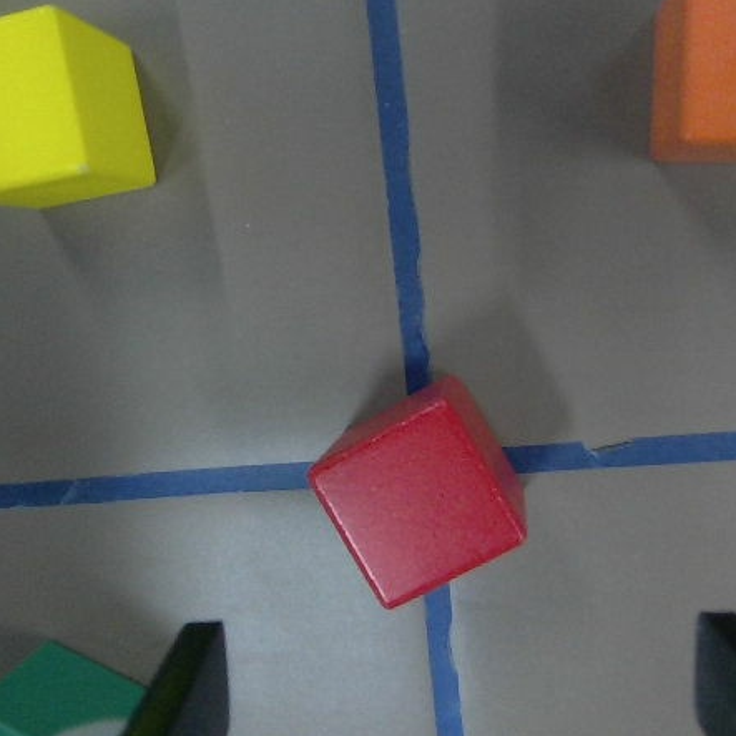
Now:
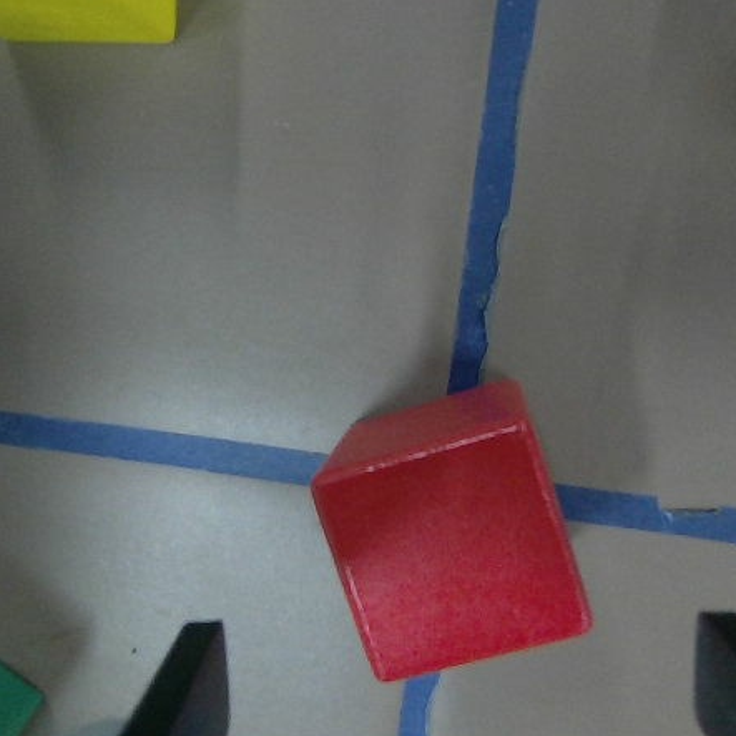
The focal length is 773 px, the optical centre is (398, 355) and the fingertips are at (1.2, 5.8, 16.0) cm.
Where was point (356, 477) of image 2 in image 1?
[337, 465]
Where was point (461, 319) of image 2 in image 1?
[404, 338]
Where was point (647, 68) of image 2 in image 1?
[494, 128]
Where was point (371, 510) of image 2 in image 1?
[354, 488]
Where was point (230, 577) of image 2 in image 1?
[277, 571]
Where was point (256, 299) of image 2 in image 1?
[253, 355]
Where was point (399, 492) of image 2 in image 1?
[369, 469]
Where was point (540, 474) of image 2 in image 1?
[464, 433]
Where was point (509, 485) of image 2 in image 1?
[444, 446]
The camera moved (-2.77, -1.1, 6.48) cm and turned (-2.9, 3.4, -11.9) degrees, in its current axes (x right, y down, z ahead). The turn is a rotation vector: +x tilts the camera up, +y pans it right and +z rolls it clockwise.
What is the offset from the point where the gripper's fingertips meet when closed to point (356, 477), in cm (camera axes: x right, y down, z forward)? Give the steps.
In image 1: (337, 465)
Lens distortion: small
Without the rotation = (337, 465) rotated by (2.9, -3.4, 11.9) degrees = (274, 407)
Disparity in x = 274 - 356 = -82 px
Pixels from centre = 274 - 398 = -124 px
Depth = (focal length × move right - pixels from centre × move ahead) / disparity = (773 × (-2.77) - (-124) × 6.48) / (-82) = (-2141.21 - (-803.52)) / (-82) = -1337.69 / (-82) = 16.3 cm
Right of the camera = (x - centre x) × depth / focal length = (356 - 398) × 16.3 / 773 = -0.9 cm
Down from the camera = (y - centre y) × depth / focal length = (477 - 355) × 16.3 / 773 = 2.6 cm
Offset = (right, down, depth) - fingertips = (-0.9, 2.6, 16.3) - (1.2, 5.8, 16.0) = (-2.1, -3.2, 0.3) cm
Between the fingers? no
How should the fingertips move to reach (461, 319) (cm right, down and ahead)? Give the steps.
In image 1: (404, 338)
Lens distortion: small
Without the rotation = (404, 338) rotated by (2.9, -3.4, 11.9) degrees = (366, 296)
Disparity in x = 366 - 461 = -95 px
Pixels from centre = 366 - 398 = -32 px
Depth = (focal length × move right - pixels from centre × move ahead) / disparity = (773 × (-2.77) - (-32) × 6.48) / (-95) = (-2141.21 - (-207.36)) / (-95) = -1933.85 / (-95) = 20.4 cm
Right of the camera = (x - centre x) × depth / focal length = (461 - 398) × 20.4 / 773 = 1.7 cm
Down from the camera = (y - centre y) × depth / focal length = (319 - 355) × 20.4 / 773 = -1.0 cm
Offset = (right, down, depth) - fingertips = (1.7, -1.0, 20.4) - (1.2, 5.8, 16.0) = (0.5, -6.8, 4.4) cm
Between the fingers? no
